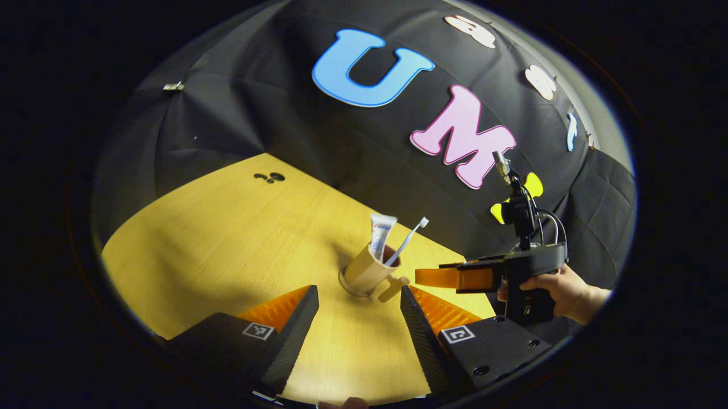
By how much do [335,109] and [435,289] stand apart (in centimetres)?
69.4

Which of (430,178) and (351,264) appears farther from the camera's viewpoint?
(430,178)

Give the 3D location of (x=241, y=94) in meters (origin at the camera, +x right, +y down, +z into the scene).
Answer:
(-0.416, -0.443, 0.387)

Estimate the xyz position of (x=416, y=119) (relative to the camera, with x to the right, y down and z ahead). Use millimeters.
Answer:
(162, -317, 484)

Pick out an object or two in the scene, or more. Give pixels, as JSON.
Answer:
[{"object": "clear ring", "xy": [348, 287]}]

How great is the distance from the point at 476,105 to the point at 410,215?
0.542 m

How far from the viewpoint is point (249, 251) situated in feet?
0.885

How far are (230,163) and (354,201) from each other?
508 millimetres

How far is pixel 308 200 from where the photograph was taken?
0.516 meters

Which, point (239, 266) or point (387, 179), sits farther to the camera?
point (387, 179)

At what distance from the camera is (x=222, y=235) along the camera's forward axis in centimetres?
25.4

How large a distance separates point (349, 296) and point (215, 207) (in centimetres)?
34.3

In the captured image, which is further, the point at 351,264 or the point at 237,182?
the point at 237,182

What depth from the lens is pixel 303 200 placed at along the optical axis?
0.502 metres

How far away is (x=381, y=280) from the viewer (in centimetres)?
32.1

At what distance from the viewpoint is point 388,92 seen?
435 millimetres

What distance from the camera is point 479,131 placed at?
47.6 cm

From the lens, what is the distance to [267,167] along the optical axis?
1.769 ft
